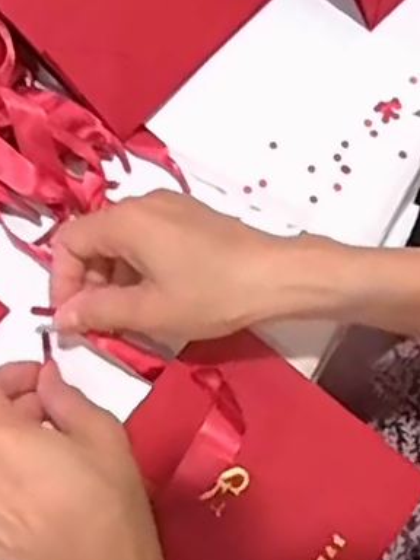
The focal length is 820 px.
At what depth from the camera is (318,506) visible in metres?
0.420

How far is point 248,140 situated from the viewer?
18.60 inches

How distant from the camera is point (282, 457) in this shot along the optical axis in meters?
0.423

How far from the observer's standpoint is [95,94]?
45.3cm

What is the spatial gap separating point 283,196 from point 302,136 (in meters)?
0.039

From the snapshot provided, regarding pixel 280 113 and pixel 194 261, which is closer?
pixel 194 261

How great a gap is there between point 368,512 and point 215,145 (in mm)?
213

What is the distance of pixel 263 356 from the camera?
17.09 inches

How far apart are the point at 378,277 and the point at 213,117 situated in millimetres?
163

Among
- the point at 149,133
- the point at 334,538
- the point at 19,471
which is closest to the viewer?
the point at 19,471

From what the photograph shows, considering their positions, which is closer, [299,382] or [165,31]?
[299,382]

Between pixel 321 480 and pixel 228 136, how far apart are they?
196 mm

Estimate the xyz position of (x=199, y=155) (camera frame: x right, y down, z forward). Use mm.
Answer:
(-6, -72, 466)

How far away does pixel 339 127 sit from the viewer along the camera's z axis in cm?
47.7

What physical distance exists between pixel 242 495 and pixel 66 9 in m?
0.276

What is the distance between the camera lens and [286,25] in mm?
497

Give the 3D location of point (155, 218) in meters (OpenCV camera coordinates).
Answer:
(-0.025, -0.029, 0.374)

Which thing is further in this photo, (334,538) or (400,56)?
(400,56)

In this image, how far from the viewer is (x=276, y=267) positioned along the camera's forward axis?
36.3cm

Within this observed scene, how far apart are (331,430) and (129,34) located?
0.812 ft

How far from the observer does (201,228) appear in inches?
14.74

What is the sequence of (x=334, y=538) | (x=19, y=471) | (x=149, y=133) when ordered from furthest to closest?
(x=149, y=133)
(x=334, y=538)
(x=19, y=471)

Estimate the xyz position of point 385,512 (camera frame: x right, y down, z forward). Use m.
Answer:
(0.087, 0.115, 0.421)
